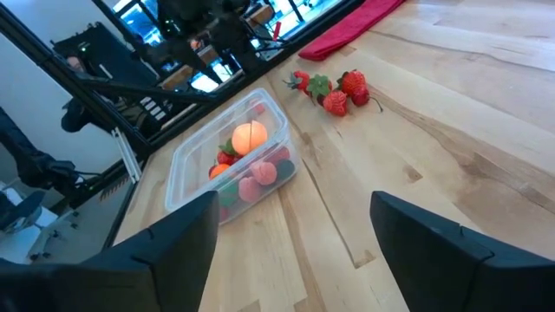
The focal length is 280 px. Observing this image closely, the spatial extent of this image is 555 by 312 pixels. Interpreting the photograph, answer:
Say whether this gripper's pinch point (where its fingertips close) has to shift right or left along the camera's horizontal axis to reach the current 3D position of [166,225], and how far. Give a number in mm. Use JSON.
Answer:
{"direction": "left", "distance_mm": 40}

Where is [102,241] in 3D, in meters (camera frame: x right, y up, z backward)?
(-0.320, -0.157, -0.515)

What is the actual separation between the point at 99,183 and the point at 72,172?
7.6 centimetres

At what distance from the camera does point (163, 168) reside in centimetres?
61.6

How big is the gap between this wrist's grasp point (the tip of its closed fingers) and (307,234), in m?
0.17

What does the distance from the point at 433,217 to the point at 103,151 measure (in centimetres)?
394.9

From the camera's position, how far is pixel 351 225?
0.809 feet

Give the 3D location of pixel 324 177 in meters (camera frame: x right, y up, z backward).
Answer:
(0.051, -0.023, -0.310)

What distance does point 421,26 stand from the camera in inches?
16.95

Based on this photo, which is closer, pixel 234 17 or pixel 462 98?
pixel 462 98

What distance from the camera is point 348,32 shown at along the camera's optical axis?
0.55 metres

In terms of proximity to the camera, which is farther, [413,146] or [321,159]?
[321,159]

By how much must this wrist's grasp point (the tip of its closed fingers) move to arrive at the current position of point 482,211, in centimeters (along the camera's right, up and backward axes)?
(13.2, -2.0, -8.7)

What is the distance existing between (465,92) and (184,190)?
343mm

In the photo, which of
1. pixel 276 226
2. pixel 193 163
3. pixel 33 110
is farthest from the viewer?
pixel 33 110

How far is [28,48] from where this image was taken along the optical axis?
0.57 m

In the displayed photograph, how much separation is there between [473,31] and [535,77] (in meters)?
0.13

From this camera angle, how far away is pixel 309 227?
27.1 centimetres

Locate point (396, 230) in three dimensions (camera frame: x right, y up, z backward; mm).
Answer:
(38, -24, -90)

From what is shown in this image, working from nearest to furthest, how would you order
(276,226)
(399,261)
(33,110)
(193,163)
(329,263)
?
(399,261), (329,263), (276,226), (193,163), (33,110)

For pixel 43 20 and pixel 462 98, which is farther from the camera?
pixel 43 20

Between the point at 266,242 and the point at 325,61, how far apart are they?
37.7 cm

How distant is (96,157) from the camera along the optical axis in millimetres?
3392

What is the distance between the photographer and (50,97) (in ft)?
9.84

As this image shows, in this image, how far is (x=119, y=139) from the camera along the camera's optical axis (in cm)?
68.9

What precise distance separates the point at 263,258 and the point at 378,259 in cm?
11.2

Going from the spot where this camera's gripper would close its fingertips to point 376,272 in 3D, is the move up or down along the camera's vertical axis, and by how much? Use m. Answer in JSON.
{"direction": "down", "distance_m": 0.067}
